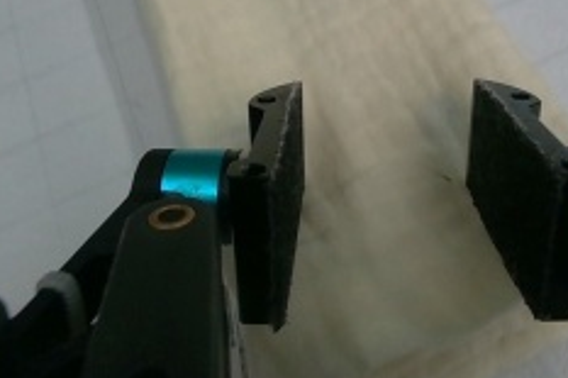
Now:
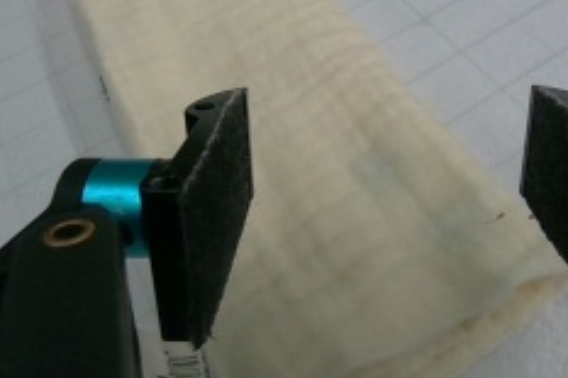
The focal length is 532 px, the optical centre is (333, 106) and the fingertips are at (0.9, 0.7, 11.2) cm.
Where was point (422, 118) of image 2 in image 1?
[509, 55]
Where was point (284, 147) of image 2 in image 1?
[341, 78]
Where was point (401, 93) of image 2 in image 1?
[486, 23]
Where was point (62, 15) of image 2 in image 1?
out of view
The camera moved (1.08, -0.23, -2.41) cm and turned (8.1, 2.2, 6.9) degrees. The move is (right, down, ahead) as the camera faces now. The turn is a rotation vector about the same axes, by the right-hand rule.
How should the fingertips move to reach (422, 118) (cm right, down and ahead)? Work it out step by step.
Match in image 1: (509, 55)
Lens distortion: small
Without the rotation = (509, 55) rotated by (-8.1, -2.2, -6.9) degrees = (483, 111)
Disparity in x = 483 - 422 = 61 px
Pixels from centre = 483 - 333 = 150 px
Depth = (focal length * move right - pixels from centre * move ahead) / disparity = (532 * 1.08 - 150 * (-2.41)) / 61 = (574.56 - (-361.5)) / 61 = 936.06 / 61 = 15.3 cm
Right of the camera = (x - centre x) * depth / focal length = (422 - 333) * 15.3 / 532 = 2.6 cm
Down from the camera = (y - centre y) * depth / focal length = (118 - 106) * 15.3 / 532 = 0.3 cm
Offset = (right, down, depth) - fingertips = (2.6, 0.3, 15.3) - (0.9, 0.7, 11.2) = (1.7, -0.4, 4.1) cm
Between the fingers? no
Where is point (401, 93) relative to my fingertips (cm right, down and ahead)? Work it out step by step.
Match in image 1: (486, 23)
Lens distortion: small
Without the rotation = (486, 23) rotated by (-8.1, -2.2, -6.9) degrees = (456, 83)
Disparity in x = 456 - 401 = 55 px
Pixels from centre = 456 - 333 = 123 px
Depth = (focal length * move right - pixels from centre * move ahead) / disparity = (532 * 1.08 - 123 * (-2.41)) / 55 = (574.56 - (-296.43)) / 55 = 870.99 / 55 = 15.8 cm
Right of the camera = (x - centre x) * depth / focal length = (401 - 333) * 15.8 / 532 = 2.0 cm
Down from the camera = (y - centre y) * depth / focal length = (93 - 106) * 15.8 / 532 = -0.4 cm
Offset = (right, down, depth) - fingertips = (2.0, -0.4, 15.8) - (0.9, 0.7, 11.2) = (1.1, -1.1, 4.6) cm
Between the fingers? no
